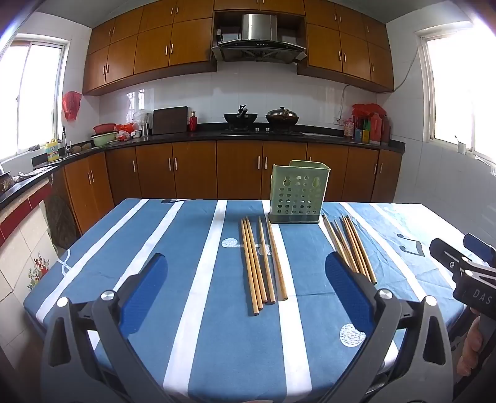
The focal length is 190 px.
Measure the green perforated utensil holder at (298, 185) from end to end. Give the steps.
Physical size ≈ 15.8 cm
Edge pixels: (298, 222), (301, 160)
Apparent size = √((301 - 298)² + (222 - 160)²) = 62 px
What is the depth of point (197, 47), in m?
1.302
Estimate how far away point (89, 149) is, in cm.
139.2
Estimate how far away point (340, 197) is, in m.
1.711
